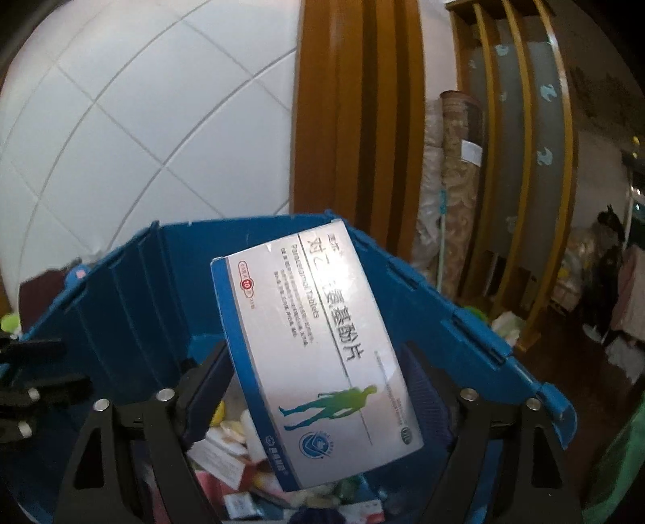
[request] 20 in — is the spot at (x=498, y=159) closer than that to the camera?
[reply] no
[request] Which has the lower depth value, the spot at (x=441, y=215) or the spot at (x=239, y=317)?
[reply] the spot at (x=239, y=317)
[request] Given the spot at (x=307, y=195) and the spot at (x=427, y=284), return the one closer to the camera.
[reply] the spot at (x=427, y=284)
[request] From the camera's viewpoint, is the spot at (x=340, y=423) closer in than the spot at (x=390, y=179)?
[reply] yes
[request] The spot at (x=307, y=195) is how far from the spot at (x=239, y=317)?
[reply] 28.0 in
